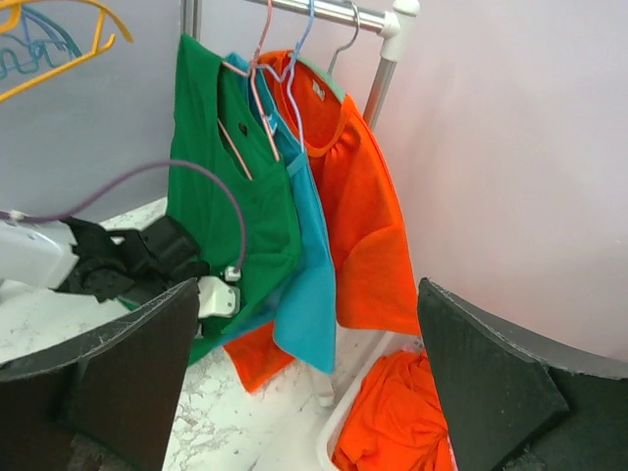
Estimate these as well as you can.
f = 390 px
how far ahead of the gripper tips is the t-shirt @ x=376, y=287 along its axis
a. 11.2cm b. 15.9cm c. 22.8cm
b
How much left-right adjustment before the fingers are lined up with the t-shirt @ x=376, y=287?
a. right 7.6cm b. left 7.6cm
a
